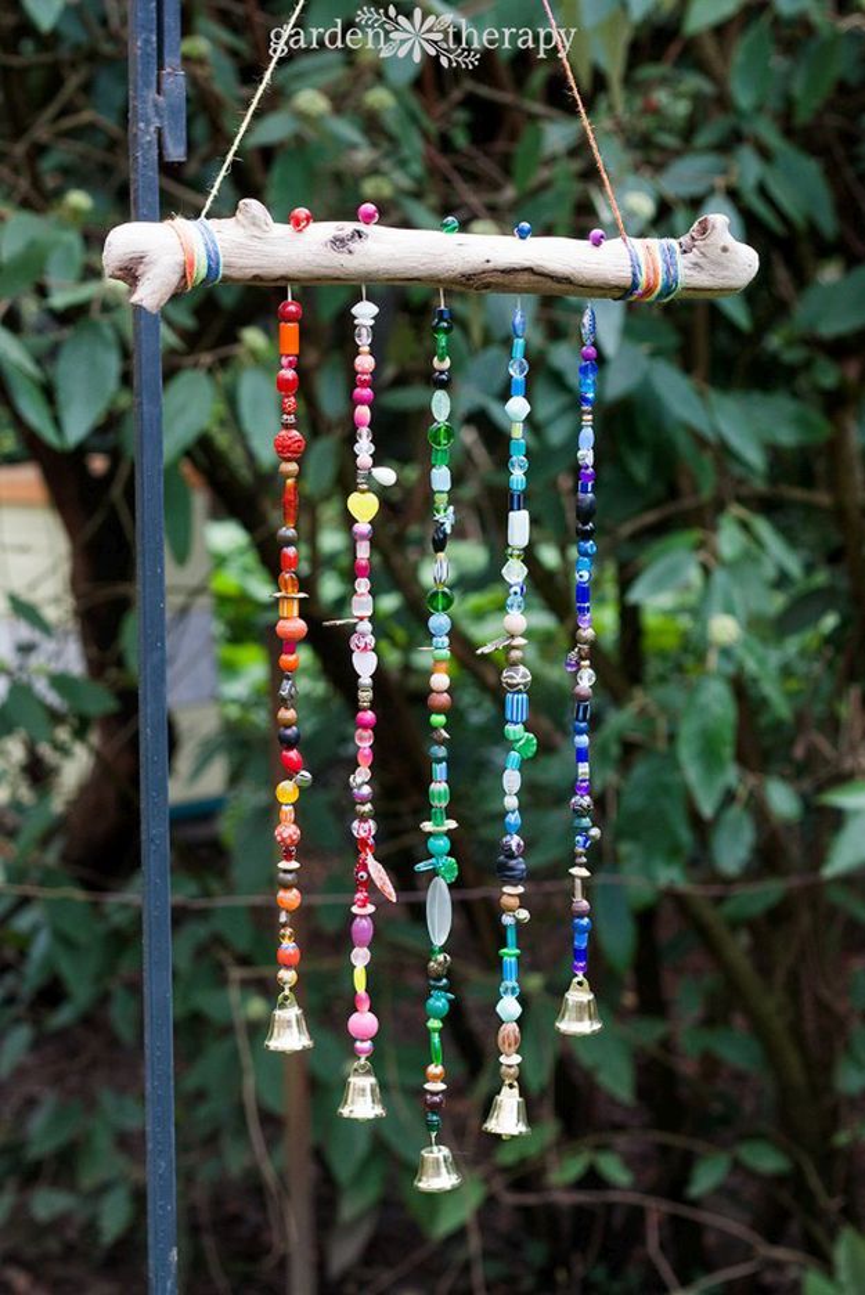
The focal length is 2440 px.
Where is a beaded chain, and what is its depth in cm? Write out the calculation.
Pixel: (512, 721)
Edges: (505, 1129), (519, 230)
Size in pixels = sqrt((519 - 505)^2 + (1129 - 230)^2) = 899 px
Physical size: about 43.1 cm
Depth = focal length * physical size / size in pixels = 2440 * 43.1 / 899 = 117.0 cm
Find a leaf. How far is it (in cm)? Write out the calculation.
Pixel: (707, 742)
Edges: (706, 818), (710, 675)
Size in pixels = sqrt((710 - 706)^2 + (818 - 675)^2) = 143 px
Physical size: about 9.1 cm
Depth = focal length * physical size / size in pixels = 2440 * 9.1 / 143 = 155.3 cm
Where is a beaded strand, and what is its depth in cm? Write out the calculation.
Pixel: (436, 826)
Edges: (436, 1186), (443, 224)
Size in pixels = sqrt((443 - 436)^2 + (1186 - 224)^2) = 962 px
Physical size: about 45.9 cm
Depth = focal length * physical size / size in pixels = 2440 * 45.9 / 962 = 116.4 cm
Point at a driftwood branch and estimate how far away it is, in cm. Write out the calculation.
Pixel: (413, 259)
Edges: (108, 253), (756, 264)
Size in pixels = sqrt((756 - 108)^2 + (264 - 253)^2) = 648 px
Physical size: about 29.3 cm
Depth = focal length * physical size / size in pixels = 2440 * 29.3 / 648 = 110.3 cm
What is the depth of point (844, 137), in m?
1.96
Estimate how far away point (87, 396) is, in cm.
151.7
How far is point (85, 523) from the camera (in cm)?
212.7
